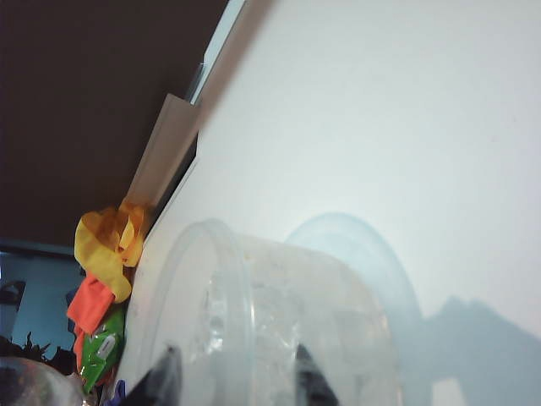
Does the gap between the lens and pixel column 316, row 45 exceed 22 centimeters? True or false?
true
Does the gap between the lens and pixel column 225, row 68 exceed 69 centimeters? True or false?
false
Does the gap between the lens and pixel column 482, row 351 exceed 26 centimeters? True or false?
false
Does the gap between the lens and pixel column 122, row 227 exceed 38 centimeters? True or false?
true
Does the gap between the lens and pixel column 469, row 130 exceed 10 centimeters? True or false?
true
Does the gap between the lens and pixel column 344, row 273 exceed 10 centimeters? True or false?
true
